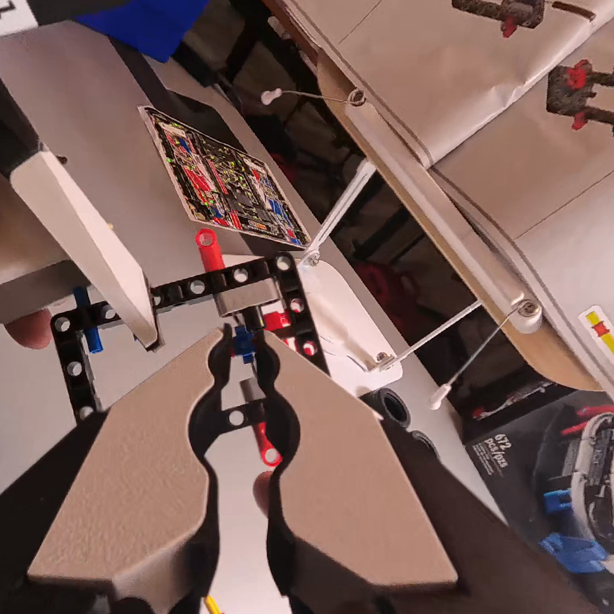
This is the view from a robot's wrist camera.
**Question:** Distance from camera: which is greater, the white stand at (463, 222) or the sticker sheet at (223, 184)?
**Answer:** The sticker sheet is further.

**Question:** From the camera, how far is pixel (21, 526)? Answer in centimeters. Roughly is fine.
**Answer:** 6 cm, roughly.

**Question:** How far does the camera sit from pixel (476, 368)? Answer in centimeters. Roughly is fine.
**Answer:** It's about 240 cm away.

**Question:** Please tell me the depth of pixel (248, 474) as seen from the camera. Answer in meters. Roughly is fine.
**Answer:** That's 0.26 m.

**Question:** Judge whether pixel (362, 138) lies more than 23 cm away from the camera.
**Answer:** Yes.

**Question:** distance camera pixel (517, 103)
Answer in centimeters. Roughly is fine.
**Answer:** Around 33 cm.

